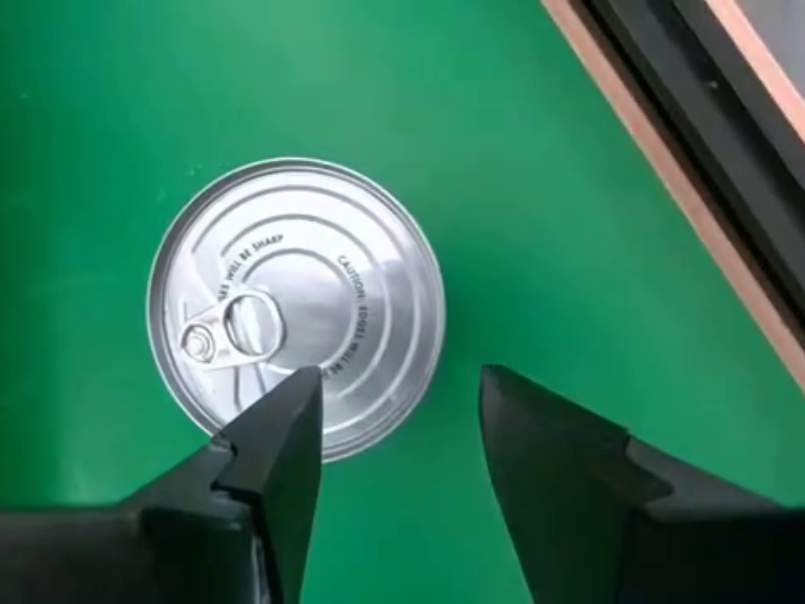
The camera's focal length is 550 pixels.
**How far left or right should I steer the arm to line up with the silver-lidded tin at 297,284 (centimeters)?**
2.3 cm left or so.

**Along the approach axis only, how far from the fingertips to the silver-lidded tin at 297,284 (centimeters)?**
Around 4.2 cm forward.

